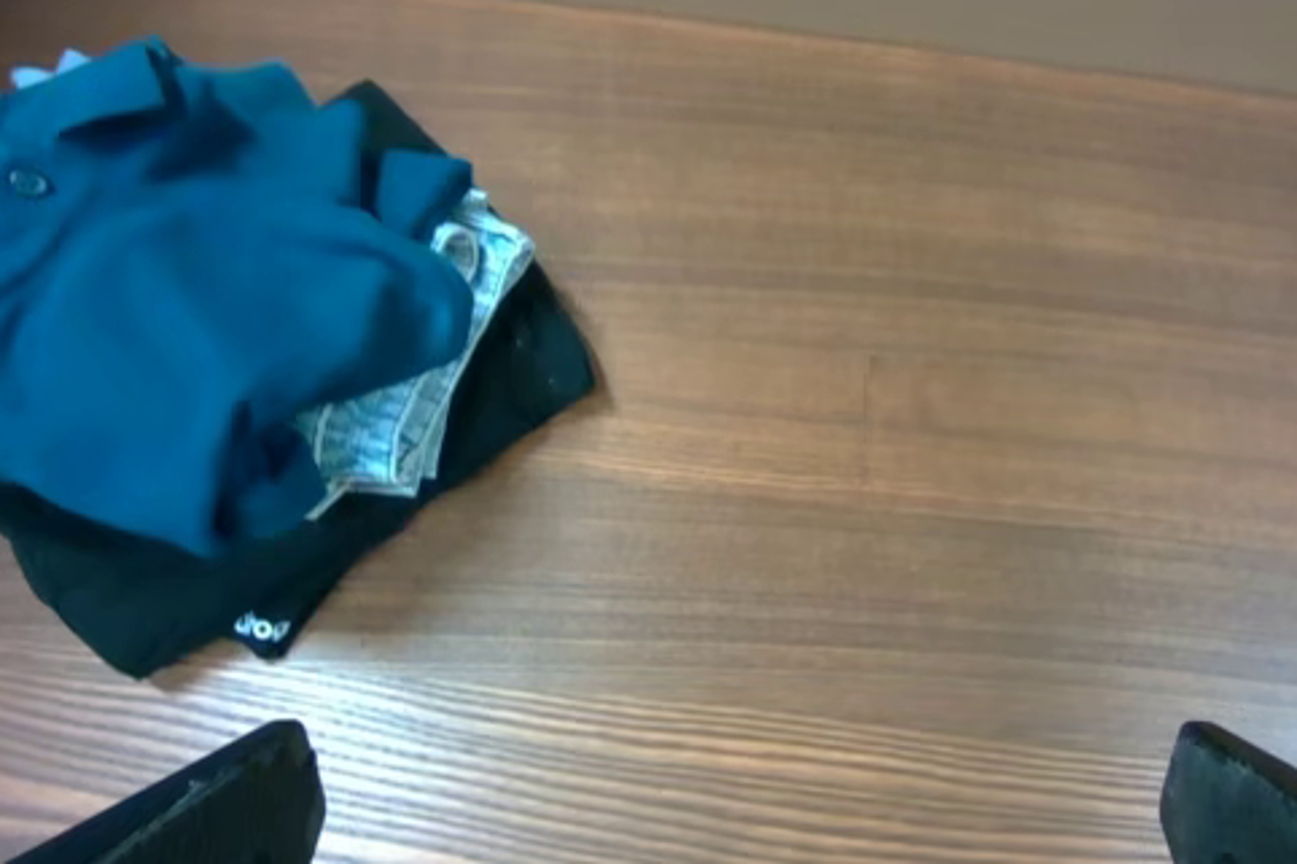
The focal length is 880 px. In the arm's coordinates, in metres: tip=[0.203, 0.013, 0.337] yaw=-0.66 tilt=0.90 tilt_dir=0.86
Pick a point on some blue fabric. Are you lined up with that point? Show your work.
Blue fabric: at (195, 283)
Where the gripper would land if it went straight down: (689, 849)
Gap right in the image ≈ -0.211 m
Gap up in the image ≈ 0.201 m
Image right, in the arm's axes = (cos(yaw), sin(yaw)) = (cos(-0.66), sin(-0.66)) = (0.790, -0.613)
Image up, in the arm's axes = (-sin(yaw), cos(yaw)) = (0.613, 0.790)
Move = gap right × image right + gap up × image up = -0.211 × (0.790, -0.613) + 0.201 × (0.613, 0.790) = (-0.043, 0.288) m
New position = tip + move = (0.203, 0.013) + (-0.043, 0.288) = (0.160, 0.301) m
Length of the move = √((-0.043)² + 0.288²) = 0.291 m
Lined up (within 0.02 m)? 0.291 ≥ 0.02, so no
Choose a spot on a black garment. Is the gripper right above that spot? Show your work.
Black garment: at (146, 601)
Where the gripper would land if it went straight down: (689, 849)
Gap right in the image ≈ -0.253 m
Gap up in the image ≈ 0.097 m
Image right, in the arm's axes = (cos(yaw), sin(yaw)) = (cos(-0.66), sin(-0.66)) = (0.790, -0.613)
Image up, in the arm's axes = (-sin(yaw), cos(yaw)) = (0.613, 0.790)
Move = gap right × image right + gap up × image up = -0.253 × (0.790, -0.613) + 0.097 × (0.613, 0.790) = (-0.140, 0.232) m
New position = tip + move = (0.203, 0.013) + (-0.140, 0.232) = (0.063, 0.245) m
Length of the move = √((-0.140)² + 0.232²) = 0.271 m
Lined up (within 0.02 m)? 0.271 ≥ 0.02, so no
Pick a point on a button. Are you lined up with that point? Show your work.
Button: at (28, 181)
Where the gripper would land if it went straight down: (689, 849)
Gap right in the image ≈ -0.269 m
Gap up in the image ≈ 0.228 m
Image right, in the arm's axes = (cos(yaw), sin(yaw)) = (cos(-0.66), sin(-0.66)) = (0.790, -0.613)
Image up, in the arm's axes = (-sin(yaw), cos(yaw)) = (0.613, 0.790)
Move = gap right × image right + gap up × image up = -0.269 × (0.790, -0.613) + 0.228 × (0.613, 0.790) = (-0.073, 0.345) m
New position = tip + move = (0.203, 0.013) + (-0.073, 0.345) = (0.130, 0.358) m
Length of the move = √((-0.073)² + 0.345²) = 0.353 m
Lined up (within 0.02 m)? 0.353 ≥ 0.02, so no
